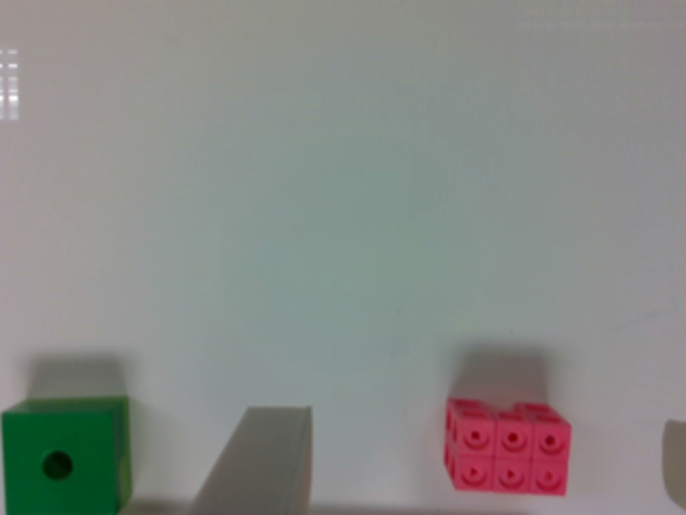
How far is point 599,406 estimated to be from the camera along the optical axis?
0.383 meters

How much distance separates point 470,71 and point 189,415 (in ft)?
0.830

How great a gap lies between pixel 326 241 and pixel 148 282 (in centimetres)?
10.4

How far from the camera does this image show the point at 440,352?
15.00 inches

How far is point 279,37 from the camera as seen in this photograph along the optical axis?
0.368 metres

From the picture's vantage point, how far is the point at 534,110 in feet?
1.219

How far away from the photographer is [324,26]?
14.48 inches

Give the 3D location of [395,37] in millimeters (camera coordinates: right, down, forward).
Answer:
(28, -122, 368)

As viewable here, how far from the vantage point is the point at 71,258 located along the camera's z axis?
37.6 cm

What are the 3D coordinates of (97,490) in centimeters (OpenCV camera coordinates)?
(-13.3, 12.6, 35.8)

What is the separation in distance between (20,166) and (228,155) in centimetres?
11.6

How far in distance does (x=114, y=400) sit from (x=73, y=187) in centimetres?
12.2

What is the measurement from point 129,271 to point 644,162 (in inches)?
11.73

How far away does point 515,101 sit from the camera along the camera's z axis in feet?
1.218

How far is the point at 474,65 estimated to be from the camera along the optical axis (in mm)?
370

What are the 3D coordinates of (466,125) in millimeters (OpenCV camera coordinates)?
(69, -74, 372)

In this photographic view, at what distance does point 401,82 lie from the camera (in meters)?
0.370

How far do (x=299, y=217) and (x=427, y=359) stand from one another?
0.111 m
